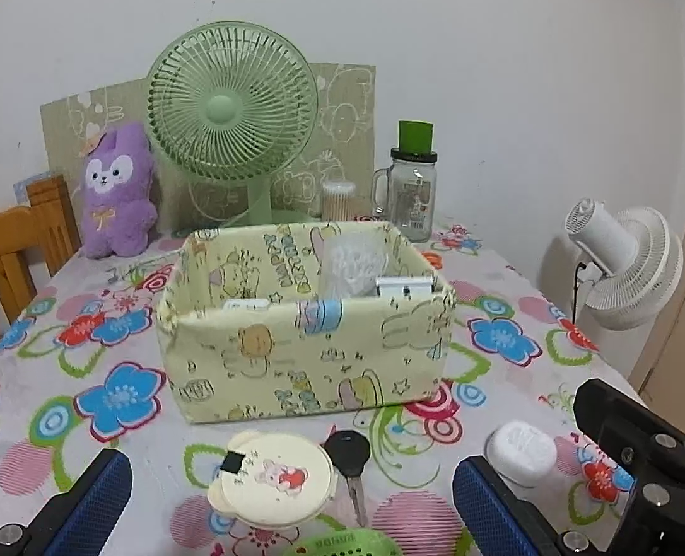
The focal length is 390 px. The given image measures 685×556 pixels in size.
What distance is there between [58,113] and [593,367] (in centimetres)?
86.8

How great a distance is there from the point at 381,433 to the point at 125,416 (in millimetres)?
202

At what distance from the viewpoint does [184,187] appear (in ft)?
2.063

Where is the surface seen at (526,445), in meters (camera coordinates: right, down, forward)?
(0.132, 0.109, 0.230)

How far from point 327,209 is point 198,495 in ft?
1.649

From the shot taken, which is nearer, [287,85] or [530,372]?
[530,372]

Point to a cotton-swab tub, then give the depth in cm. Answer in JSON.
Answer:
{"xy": [338, 198], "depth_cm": 62.2}

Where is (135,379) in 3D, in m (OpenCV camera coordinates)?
(-0.183, 0.086, 0.300)

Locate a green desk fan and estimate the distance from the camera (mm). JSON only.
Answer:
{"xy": [233, 113], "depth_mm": 403}

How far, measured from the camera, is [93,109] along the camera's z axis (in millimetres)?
530

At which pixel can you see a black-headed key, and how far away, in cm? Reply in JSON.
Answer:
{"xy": [349, 457], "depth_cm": 24.0}

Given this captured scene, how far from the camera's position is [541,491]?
21.5cm

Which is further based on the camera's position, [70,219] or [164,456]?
[70,219]

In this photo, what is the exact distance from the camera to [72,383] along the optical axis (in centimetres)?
28.7

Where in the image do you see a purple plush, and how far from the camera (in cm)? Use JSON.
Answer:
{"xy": [116, 192], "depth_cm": 51.7}

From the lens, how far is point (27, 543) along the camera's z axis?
0.148 ft

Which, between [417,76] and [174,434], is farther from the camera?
[417,76]

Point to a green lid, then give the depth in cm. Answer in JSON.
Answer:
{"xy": [415, 137], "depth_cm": 54.4}

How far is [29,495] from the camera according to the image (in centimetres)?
17.5

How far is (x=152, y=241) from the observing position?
0.601 m

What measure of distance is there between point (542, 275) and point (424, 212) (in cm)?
48.0

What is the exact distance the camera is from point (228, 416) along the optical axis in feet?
0.843

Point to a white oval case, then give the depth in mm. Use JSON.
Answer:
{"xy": [521, 452], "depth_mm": 226}
